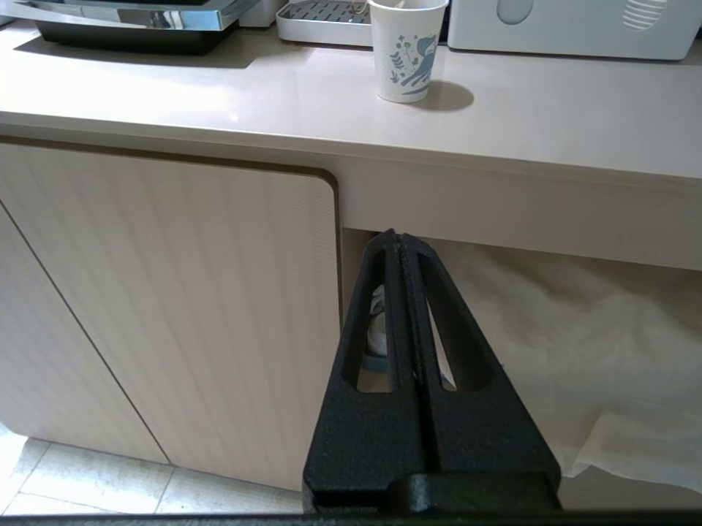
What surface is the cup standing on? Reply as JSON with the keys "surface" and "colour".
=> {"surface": "countertop", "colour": "off-white"}
Checking: how far is the surface at <153, 170> from my camera right now? [inches] Format: JSON
=> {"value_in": 19.1}
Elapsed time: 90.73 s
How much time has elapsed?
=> The elapsed time is 90.73 seconds.
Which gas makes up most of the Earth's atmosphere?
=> Nitrogen makes up most of the Earth's atmosphere.
Check whether the cabinet door at pixel <144, 307> lies at a greater depth than the surface at <404, 91>. Format: JSON
=> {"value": true}
Need depth of the surface at <111, 410> from the camera. [inches] Format: JSON
=> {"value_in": 36.2}
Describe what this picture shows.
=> A black two-fingered gripper points toward a pale counter that has a patterned white cup and parts of some appliances on it, with cabinet panels and an open space hung with pale fabric below.
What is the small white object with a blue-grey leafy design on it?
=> It is a disposable cup.
